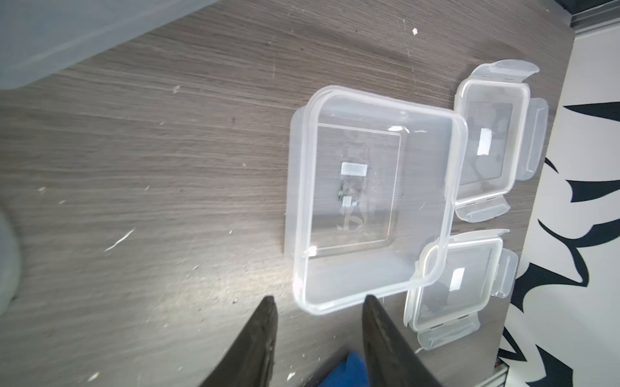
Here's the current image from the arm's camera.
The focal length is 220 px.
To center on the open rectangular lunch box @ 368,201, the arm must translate right.
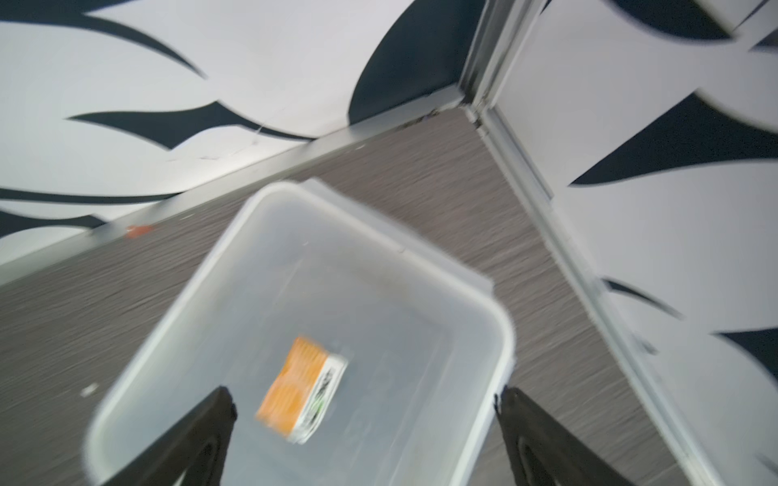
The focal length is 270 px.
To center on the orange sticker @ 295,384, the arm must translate left.
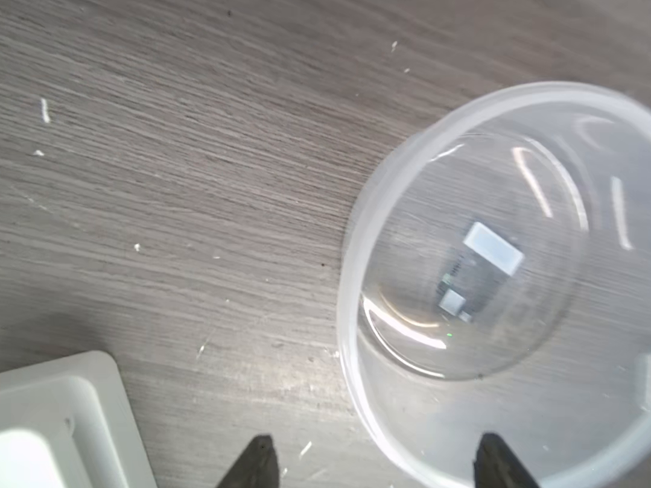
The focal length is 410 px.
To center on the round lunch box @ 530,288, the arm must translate right.
